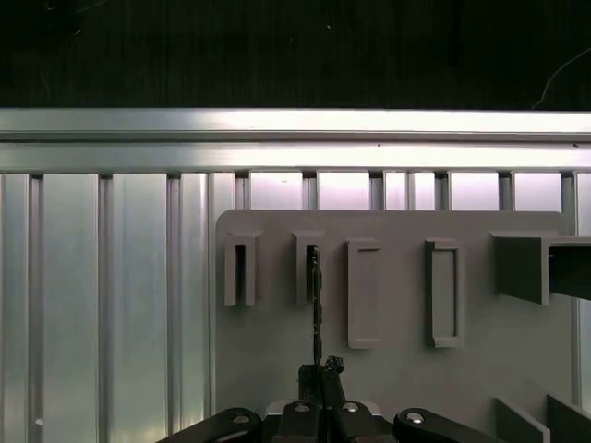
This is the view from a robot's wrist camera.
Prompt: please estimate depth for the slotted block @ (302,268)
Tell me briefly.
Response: Roughly 19.1 centimeters.

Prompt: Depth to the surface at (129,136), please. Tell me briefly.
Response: I'd say 21.1 centimeters.

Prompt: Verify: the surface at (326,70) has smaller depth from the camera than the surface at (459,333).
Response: no

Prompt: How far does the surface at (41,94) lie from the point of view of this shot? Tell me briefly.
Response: Close to 100.6 centimeters.

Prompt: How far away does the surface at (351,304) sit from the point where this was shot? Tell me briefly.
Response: 19.6 centimeters.

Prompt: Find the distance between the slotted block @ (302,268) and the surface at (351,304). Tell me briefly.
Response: Looks like 3.4 centimeters.

